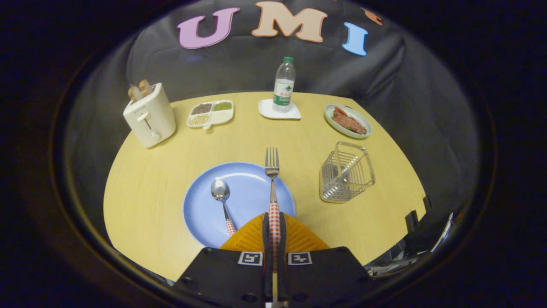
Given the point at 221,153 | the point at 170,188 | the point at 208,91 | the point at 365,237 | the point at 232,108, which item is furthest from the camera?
the point at 208,91

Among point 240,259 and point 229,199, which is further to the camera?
point 229,199

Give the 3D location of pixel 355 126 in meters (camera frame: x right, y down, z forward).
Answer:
(0.275, -0.133, 0.418)

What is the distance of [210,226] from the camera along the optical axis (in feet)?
0.67

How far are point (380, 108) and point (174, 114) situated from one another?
125.5cm

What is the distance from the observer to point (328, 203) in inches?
10.43

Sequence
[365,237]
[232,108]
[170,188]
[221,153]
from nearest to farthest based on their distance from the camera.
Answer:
[365,237] → [170,188] → [221,153] → [232,108]

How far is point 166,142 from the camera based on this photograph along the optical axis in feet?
1.06

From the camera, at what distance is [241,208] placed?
237mm

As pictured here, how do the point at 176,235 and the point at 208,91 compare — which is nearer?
the point at 176,235

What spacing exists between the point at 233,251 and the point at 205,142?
341 mm

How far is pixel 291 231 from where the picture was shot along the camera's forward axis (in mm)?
104

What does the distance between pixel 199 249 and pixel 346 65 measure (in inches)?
39.92

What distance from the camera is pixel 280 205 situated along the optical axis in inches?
9.65

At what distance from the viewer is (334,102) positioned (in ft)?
2.01

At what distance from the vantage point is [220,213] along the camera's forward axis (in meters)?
0.22

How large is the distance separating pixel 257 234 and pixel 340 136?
1.409 feet

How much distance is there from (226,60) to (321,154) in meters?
0.63

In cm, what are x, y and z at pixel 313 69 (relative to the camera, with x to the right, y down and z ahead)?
(19.1, -53.8, 55.9)

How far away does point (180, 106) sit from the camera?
461 millimetres

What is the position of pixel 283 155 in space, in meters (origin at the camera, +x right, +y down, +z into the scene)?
(0.017, -0.012, 0.341)

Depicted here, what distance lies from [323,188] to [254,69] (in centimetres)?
65.8
